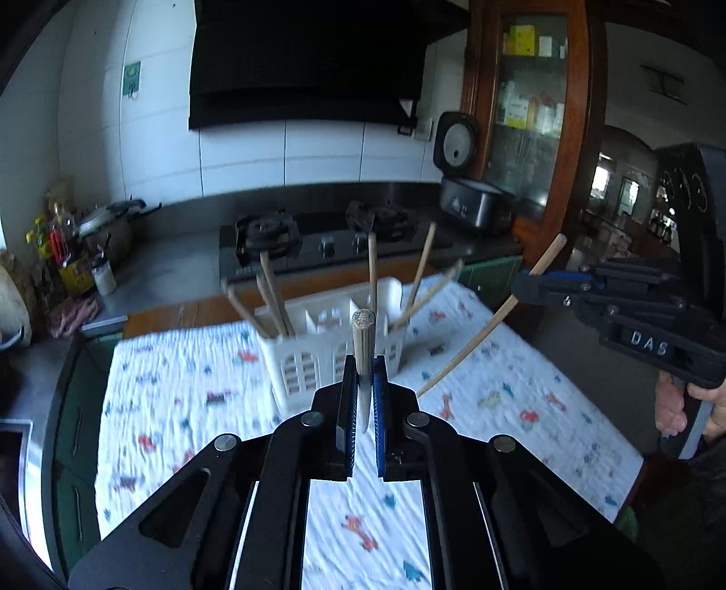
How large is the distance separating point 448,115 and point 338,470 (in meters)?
1.23

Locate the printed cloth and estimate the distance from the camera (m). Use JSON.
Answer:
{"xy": [191, 377], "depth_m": 0.372}

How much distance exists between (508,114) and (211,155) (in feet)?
4.17

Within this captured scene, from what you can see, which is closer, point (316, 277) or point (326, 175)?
point (316, 277)

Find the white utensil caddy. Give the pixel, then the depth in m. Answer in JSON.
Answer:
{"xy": [318, 359], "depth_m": 0.309}

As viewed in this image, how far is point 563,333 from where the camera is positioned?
1.22 metres

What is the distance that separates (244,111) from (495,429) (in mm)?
1088

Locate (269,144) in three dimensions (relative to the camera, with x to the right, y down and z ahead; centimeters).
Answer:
(-36.3, -55.5, 89.5)

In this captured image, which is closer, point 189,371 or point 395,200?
point 189,371

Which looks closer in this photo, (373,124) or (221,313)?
(221,313)

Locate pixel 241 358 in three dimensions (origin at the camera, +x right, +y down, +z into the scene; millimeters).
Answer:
(-207, 108, 421)

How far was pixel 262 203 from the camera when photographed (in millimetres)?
984

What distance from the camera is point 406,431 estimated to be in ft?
0.25

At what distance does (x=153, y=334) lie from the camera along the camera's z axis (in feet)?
1.41

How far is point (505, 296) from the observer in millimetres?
1104

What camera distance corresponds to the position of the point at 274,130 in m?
0.87

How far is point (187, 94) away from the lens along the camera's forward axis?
637 mm

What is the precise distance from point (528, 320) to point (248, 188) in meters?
1.35

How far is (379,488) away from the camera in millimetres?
269
